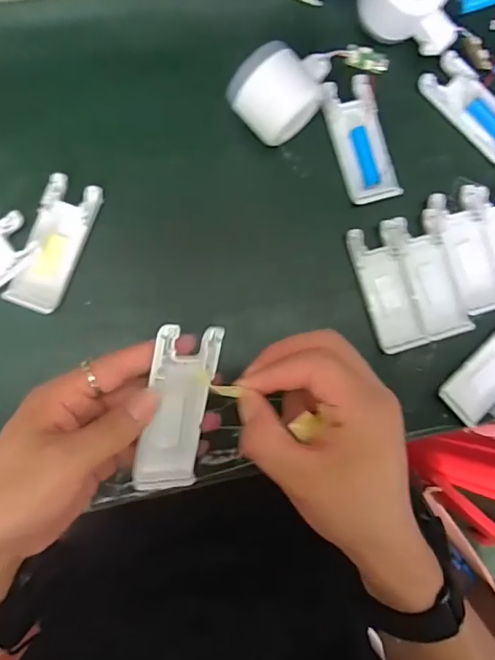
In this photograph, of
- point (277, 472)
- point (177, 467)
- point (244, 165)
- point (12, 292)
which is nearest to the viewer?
point (277, 472)

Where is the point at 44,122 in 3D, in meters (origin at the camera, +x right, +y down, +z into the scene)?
(-0.163, -0.166, 0.400)

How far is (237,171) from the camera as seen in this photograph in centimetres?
42.3

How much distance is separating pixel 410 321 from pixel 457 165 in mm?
146

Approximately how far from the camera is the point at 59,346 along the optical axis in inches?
15.30

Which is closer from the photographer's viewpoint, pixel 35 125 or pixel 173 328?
pixel 173 328

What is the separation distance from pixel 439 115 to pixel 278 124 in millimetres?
159

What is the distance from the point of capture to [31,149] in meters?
0.398

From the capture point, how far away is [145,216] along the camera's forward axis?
1.348 ft

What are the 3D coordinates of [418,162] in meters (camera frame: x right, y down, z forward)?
(0.147, -0.144, 0.432)

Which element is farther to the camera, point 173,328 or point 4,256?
point 4,256

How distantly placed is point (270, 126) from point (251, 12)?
111 millimetres

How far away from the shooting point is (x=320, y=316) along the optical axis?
415 mm

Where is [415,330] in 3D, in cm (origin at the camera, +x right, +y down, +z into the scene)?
(13.8, 0.0, 41.5)

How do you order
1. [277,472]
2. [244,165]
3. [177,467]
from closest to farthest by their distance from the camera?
[277,472] < [177,467] < [244,165]

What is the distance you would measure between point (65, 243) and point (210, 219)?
119 mm

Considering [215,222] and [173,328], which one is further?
[215,222]

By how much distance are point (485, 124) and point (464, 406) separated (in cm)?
24.4

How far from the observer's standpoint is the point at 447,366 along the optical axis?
0.421 metres

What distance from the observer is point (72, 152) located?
40.0 centimetres

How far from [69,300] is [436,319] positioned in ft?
0.973

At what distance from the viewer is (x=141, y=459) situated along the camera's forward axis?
307 mm

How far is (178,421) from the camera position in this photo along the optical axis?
31.5 cm
